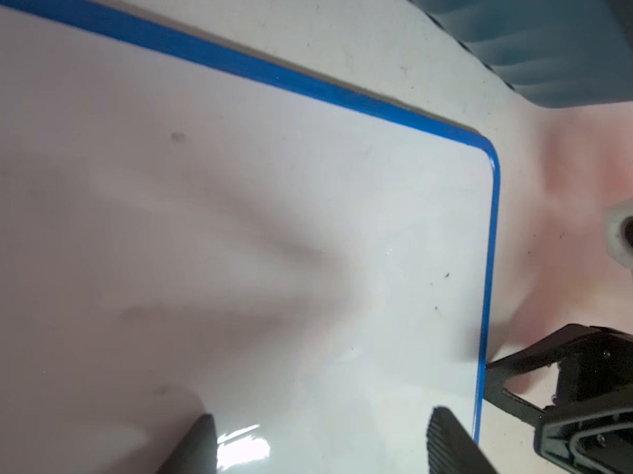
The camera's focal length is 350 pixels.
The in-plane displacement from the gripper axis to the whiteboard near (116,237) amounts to 4.5 cm to the left and 5.1 cm up.
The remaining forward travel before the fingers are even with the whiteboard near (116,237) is 1.2 cm.
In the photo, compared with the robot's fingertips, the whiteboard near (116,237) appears higher.
